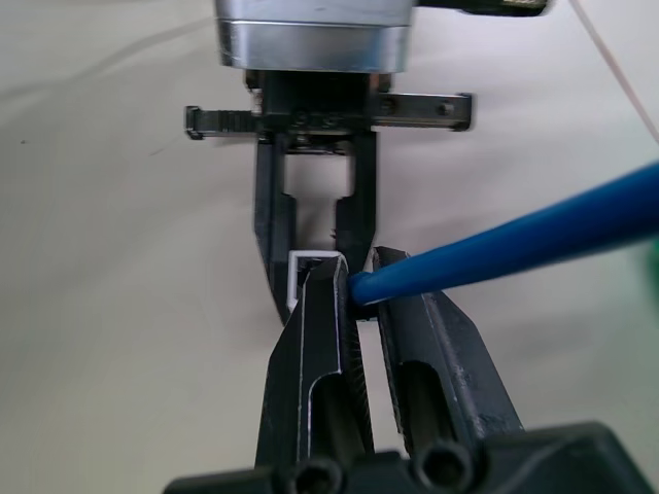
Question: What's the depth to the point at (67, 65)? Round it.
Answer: 0.23 meters

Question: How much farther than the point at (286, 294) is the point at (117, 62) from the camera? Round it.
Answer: 0.08 meters

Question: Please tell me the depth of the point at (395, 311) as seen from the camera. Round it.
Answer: 0.07 meters

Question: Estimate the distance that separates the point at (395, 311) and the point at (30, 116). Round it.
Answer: 0.24 meters

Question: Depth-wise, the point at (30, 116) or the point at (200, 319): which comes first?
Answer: the point at (200, 319)

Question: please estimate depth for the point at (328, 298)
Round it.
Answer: 0.08 meters

